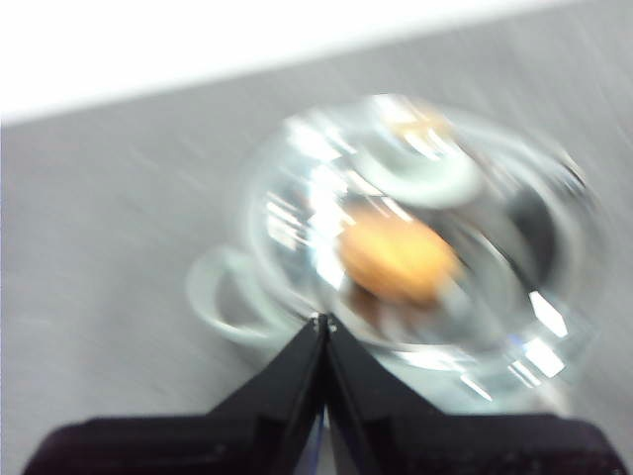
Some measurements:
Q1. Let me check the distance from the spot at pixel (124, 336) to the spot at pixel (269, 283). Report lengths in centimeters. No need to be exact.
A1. around 21 cm

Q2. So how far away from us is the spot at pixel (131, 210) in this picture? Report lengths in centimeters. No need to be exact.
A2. around 52 cm

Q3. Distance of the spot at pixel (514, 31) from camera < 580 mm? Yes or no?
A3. no

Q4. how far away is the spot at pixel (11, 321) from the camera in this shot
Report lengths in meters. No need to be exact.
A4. around 0.42 m

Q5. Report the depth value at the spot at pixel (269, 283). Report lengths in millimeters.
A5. around 267 mm

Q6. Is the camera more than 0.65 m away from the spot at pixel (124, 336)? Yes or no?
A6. no

